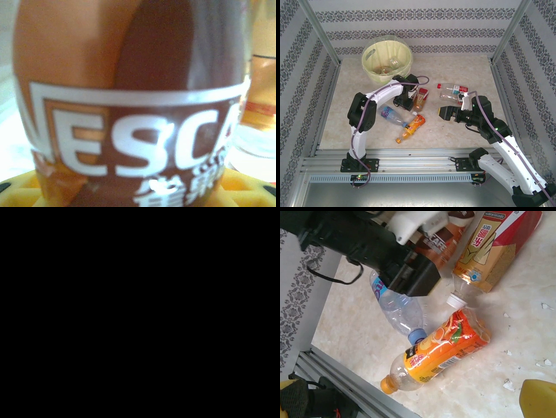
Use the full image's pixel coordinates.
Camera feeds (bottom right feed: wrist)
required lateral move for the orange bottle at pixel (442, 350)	right
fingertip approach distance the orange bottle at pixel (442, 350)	18 cm
